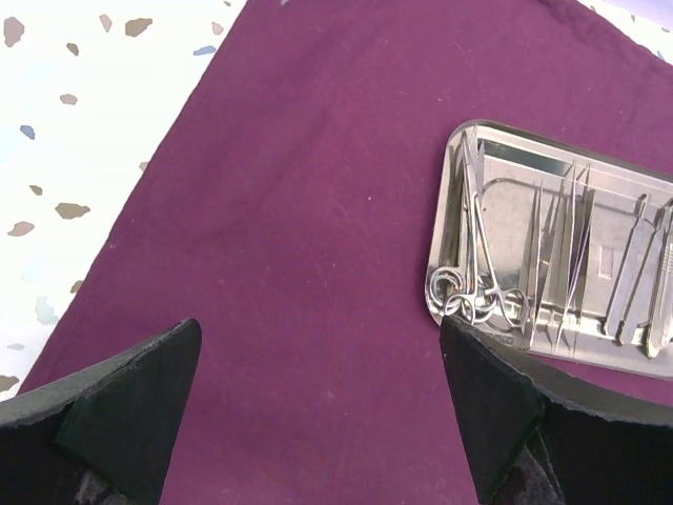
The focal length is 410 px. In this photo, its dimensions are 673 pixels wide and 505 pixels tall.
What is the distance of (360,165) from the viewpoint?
0.965ft

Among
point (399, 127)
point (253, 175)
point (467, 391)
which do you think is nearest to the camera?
point (467, 391)

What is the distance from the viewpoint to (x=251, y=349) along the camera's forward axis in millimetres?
261

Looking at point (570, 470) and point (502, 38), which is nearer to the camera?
point (570, 470)

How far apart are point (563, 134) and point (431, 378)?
0.226 meters

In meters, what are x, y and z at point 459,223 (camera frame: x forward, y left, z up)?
(0.300, -0.085, 0.024)

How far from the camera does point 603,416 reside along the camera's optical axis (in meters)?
0.062

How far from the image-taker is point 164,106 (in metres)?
0.273

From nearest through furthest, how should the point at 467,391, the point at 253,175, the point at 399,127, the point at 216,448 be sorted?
the point at 467,391 < the point at 216,448 < the point at 253,175 < the point at 399,127

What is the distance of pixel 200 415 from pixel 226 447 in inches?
1.01

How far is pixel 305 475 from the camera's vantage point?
0.841 feet

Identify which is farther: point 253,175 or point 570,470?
point 253,175

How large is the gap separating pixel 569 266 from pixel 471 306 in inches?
3.72

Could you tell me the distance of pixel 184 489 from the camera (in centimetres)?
24.1

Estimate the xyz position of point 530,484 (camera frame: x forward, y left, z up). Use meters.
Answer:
(0.082, -0.038, -0.046)

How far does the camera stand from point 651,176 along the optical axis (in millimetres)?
345

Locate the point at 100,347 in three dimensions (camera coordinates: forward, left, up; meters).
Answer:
(0.244, 0.146, -0.055)

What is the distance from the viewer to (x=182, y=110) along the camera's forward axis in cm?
27.4

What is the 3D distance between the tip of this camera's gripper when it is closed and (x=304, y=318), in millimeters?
124

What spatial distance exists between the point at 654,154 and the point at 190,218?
38.3 centimetres

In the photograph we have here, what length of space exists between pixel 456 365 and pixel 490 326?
177 mm

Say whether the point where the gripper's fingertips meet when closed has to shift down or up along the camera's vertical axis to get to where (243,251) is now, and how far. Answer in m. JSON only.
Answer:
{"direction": "up", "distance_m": 0.027}

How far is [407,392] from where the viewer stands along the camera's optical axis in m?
0.276

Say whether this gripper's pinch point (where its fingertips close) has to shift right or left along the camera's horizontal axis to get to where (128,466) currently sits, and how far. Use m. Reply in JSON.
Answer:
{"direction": "left", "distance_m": 0.042}

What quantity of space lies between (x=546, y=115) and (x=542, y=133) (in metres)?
0.017

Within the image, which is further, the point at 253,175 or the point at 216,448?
the point at 253,175

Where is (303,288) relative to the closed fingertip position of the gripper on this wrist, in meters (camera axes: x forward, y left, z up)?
(0.125, 0.018, 0.003)
